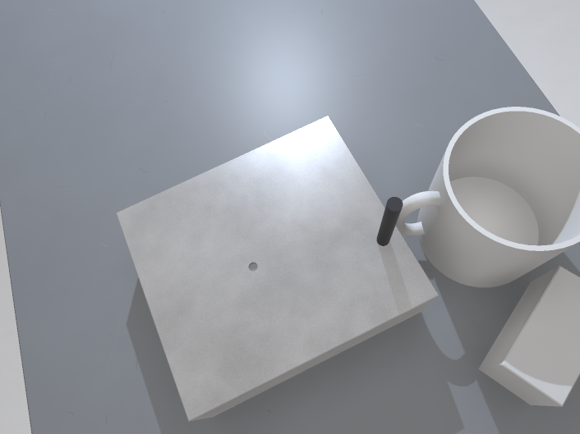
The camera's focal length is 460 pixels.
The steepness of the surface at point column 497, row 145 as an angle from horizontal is 89°.
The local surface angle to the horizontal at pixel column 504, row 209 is 0°.
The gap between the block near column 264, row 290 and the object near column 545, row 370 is 5 centimetres.
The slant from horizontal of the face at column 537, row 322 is 0°.
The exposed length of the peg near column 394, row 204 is 6 centimetres.
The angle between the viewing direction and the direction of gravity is 22°.
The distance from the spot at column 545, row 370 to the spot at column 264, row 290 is 18 centimetres.
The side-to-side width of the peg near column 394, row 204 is 1 centimetre.
